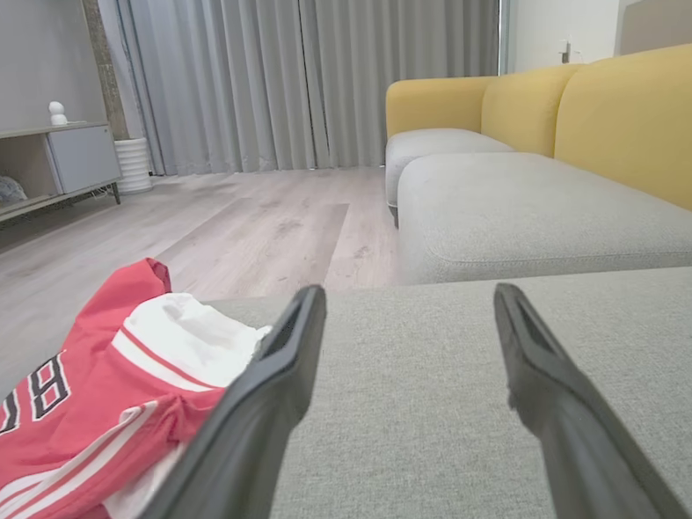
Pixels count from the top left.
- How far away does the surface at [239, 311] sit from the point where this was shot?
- 45.3 centimetres
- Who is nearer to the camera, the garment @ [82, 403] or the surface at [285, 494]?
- The surface at [285, 494]
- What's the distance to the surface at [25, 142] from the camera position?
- 232.6 centimetres
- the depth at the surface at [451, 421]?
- 26.0 centimetres
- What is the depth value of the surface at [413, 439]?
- 25.1 centimetres
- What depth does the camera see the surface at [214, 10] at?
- 342.3 centimetres
